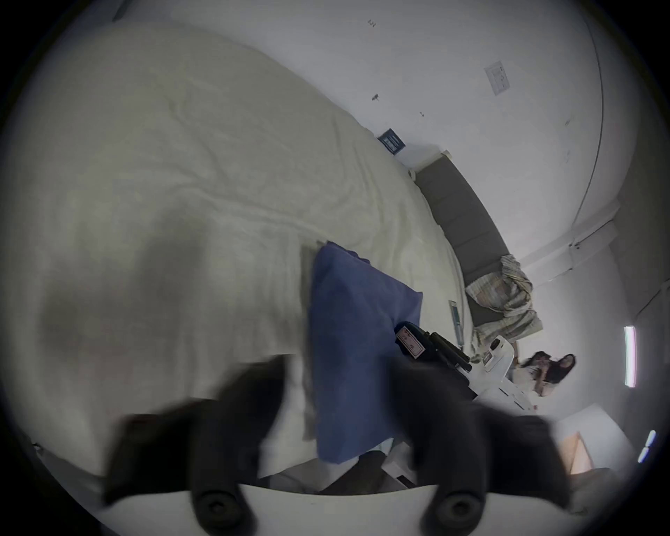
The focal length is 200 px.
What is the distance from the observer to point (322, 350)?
172 millimetres

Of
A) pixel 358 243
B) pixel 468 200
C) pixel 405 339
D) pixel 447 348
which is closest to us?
pixel 447 348

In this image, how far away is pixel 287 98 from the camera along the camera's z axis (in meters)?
0.35

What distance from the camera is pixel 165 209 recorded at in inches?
4.47

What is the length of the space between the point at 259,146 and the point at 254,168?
4.7 centimetres

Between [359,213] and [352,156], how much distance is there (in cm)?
22.2

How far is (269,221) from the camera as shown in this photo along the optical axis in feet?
0.62

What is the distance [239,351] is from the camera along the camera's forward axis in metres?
0.13

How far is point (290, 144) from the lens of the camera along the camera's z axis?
0.27 meters

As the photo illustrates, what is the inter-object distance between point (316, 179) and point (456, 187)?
1033 millimetres

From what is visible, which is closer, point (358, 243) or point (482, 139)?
point (358, 243)

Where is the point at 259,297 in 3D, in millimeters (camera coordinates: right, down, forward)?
(-63, 24, 155)

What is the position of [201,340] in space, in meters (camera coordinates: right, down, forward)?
(-0.090, 0.048, 0.109)

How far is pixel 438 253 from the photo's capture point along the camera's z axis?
27.61 inches

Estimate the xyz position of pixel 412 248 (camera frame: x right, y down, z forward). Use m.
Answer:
(0.200, -0.053, 0.488)

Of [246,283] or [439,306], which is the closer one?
[246,283]

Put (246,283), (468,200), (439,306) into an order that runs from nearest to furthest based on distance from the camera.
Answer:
(246,283) < (439,306) < (468,200)

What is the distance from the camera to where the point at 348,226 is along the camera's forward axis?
0.977ft

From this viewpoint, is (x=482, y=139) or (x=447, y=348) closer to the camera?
(x=447, y=348)

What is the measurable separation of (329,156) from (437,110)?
3.495ft

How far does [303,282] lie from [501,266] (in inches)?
35.77

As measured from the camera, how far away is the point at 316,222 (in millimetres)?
245

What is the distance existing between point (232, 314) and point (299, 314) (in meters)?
0.06
